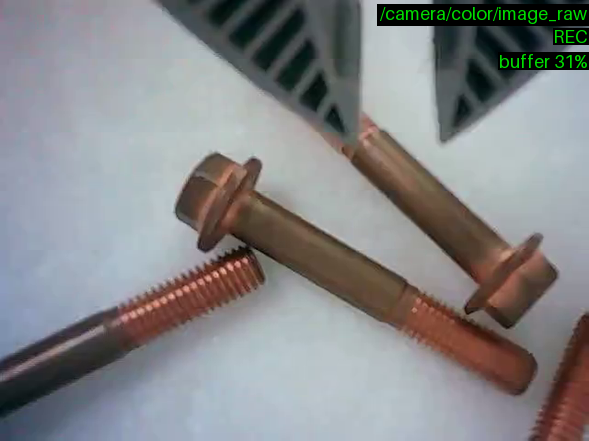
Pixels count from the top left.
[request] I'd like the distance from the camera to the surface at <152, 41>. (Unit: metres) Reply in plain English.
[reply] It's roughly 0.169 m from the lens.
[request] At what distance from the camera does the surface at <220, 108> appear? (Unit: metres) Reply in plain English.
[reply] About 0.172 m from the camera.
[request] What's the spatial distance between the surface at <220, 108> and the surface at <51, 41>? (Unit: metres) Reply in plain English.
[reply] About 0.074 m, straight-line.
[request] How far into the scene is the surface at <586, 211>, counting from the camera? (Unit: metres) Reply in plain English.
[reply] It's 0.178 m away.
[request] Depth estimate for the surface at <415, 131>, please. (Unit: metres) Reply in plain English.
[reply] 0.176 m.
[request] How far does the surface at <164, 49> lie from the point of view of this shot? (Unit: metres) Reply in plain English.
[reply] Depth: 0.168 m.
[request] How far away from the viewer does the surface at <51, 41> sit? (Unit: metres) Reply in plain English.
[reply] It's 0.169 m away.
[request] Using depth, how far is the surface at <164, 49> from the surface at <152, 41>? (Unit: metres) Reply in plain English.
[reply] roughly 0.006 m
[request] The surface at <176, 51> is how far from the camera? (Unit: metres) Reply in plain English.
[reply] Depth: 0.168 m.
